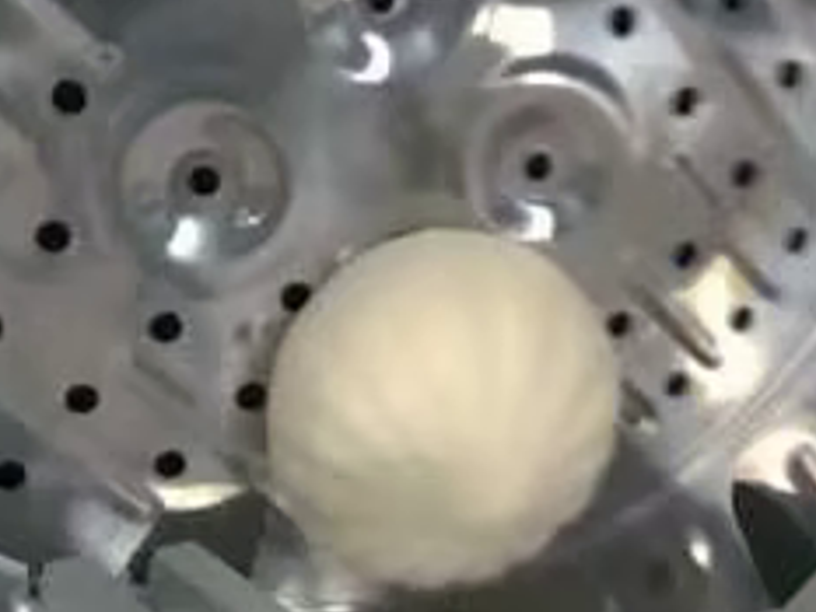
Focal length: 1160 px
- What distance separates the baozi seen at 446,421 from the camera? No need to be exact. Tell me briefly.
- In this image, the depth of the baozi seen at 446,421 is roughly 22cm.
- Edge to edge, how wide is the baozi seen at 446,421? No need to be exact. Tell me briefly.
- To grasp the baozi seen at 446,421, the gripper must open about 8cm.
